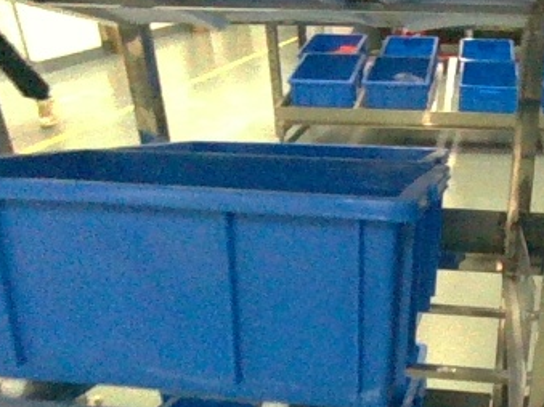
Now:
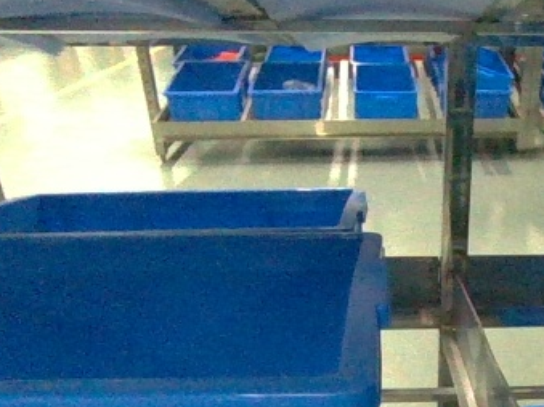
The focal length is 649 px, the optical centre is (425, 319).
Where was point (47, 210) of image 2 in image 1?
[200, 153]
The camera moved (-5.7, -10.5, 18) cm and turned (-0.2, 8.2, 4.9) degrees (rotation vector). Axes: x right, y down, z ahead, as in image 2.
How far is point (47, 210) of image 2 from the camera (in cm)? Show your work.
Match in image 1: (200, 153)
Lens distortion: small
Without the rotation = (200, 153) rotated by (0.2, -8.2, -4.9) degrees = (75, 165)
Disparity in y = 165 - 210 = -45 px
Pixels from centre = 165 - 319 = -154 px
Depth = (focal length * move down - pixels from centre * move ahead) / disparity = (649 * (-10.5) - (-154) * 18) / (-45) = (-6814.5 - (-2772)) / (-45) = -4042.5 / (-45) = 89.8 cm
